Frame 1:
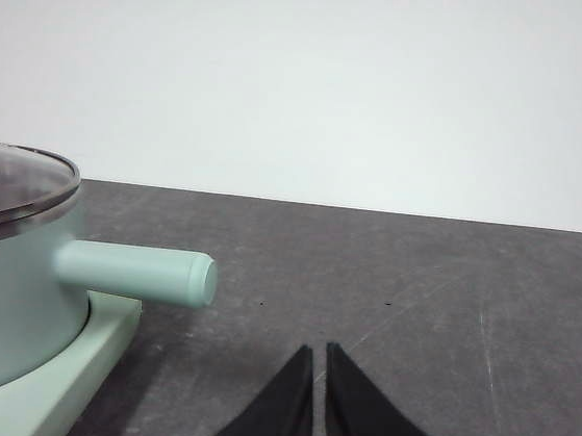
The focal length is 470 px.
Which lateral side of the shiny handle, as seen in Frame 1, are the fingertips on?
right
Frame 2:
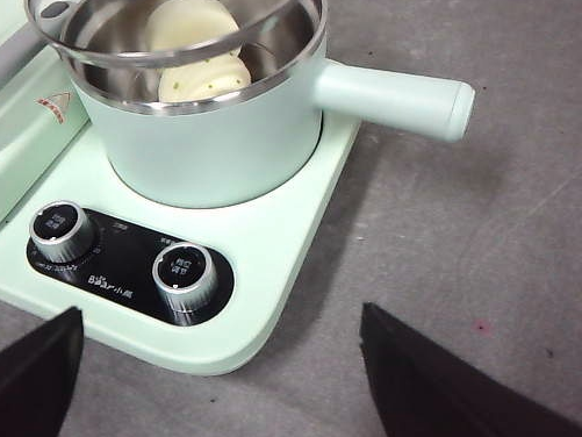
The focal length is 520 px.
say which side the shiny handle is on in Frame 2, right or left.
right
